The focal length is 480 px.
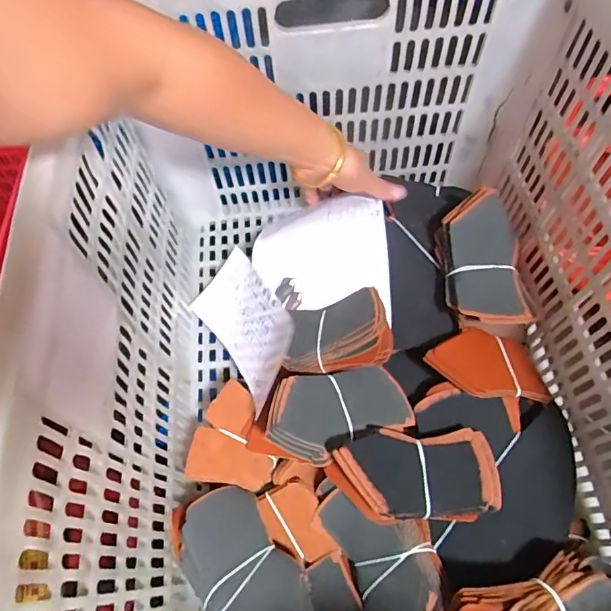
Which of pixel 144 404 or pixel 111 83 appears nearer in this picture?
pixel 111 83

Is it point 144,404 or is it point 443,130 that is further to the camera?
point 443,130

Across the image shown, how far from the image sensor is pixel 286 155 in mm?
451

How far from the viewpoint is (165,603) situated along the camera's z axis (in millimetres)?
396

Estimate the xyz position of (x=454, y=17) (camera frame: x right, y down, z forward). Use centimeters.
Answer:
(13.9, -26.8, 45.0)

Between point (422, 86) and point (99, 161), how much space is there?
13.32 inches

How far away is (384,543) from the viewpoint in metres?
0.409

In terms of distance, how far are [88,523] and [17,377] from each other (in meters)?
0.113

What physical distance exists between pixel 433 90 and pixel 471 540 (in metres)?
0.448

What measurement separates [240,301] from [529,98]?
368mm

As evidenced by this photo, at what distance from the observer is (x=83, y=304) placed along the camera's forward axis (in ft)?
1.061

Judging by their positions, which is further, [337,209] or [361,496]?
[337,209]

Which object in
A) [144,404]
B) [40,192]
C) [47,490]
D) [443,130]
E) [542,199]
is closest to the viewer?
[47,490]

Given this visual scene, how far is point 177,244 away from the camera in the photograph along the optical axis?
0.563m

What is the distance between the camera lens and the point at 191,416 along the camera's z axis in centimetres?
52.3

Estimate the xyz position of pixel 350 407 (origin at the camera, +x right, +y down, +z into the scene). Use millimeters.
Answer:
(44, 98, 465)

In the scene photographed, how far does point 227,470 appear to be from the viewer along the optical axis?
1.479 ft

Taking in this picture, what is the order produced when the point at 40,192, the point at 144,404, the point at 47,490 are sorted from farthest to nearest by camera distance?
1. the point at 144,404
2. the point at 40,192
3. the point at 47,490

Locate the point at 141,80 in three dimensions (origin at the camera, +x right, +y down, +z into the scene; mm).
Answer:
(-102, -141, 301)

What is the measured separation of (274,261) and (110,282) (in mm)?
205

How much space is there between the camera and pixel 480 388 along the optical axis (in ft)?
1.510

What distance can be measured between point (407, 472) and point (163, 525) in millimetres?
215

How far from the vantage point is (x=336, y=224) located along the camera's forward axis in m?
0.544
